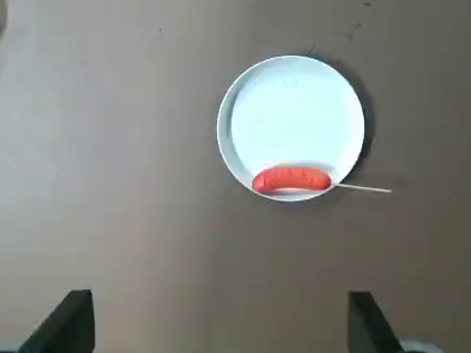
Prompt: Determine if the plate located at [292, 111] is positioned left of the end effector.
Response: no

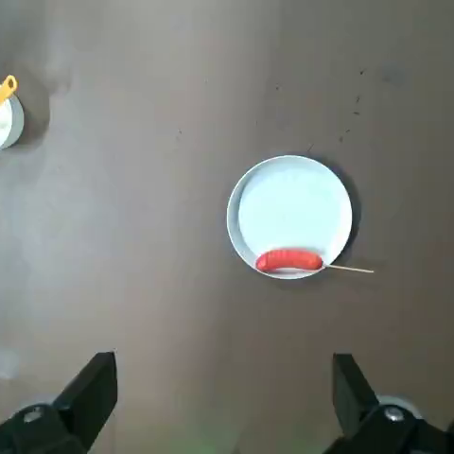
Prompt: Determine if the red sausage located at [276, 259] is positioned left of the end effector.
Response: no

